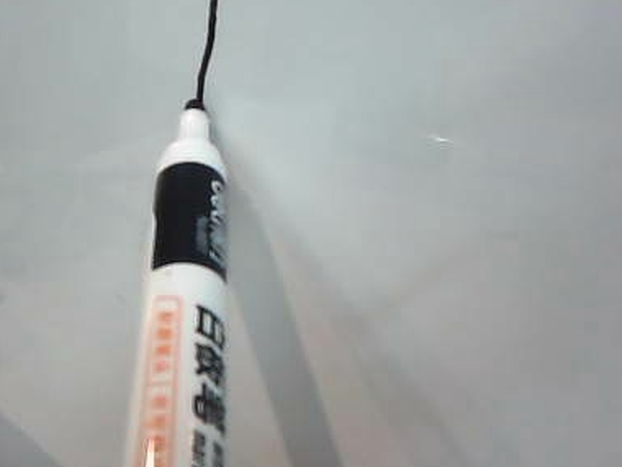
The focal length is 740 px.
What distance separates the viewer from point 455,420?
0.157m

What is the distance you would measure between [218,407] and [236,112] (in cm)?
7.9

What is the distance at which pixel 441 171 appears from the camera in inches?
5.45

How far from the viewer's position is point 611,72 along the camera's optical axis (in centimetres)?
11.4

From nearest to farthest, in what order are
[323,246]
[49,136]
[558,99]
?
[558,99] → [323,246] → [49,136]

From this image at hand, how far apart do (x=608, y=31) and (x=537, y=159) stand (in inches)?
0.89

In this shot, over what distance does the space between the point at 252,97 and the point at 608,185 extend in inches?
2.98

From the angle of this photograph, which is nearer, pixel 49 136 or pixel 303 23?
pixel 303 23

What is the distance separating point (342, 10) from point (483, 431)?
8.7cm

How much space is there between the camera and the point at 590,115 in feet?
0.388

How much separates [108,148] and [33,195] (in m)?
0.055

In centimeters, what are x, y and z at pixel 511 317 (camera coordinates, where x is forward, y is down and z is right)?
(14.0, 1.5, 3.6)

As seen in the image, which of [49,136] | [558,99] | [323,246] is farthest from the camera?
[49,136]

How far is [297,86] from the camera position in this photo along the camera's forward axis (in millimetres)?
153

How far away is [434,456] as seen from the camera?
6.46 inches

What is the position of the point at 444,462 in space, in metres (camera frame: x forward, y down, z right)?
(0.163, 0.048, 0.028)

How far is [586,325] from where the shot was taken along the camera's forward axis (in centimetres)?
13.1

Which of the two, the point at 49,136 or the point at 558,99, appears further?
the point at 49,136

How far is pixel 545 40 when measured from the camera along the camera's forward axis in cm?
11.8

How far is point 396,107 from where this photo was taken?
0.458 ft

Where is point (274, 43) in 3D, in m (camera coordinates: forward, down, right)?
(0.153, -0.039, -0.008)

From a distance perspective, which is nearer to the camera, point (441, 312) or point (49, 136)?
point (441, 312)

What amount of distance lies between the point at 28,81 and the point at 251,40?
0.101 meters
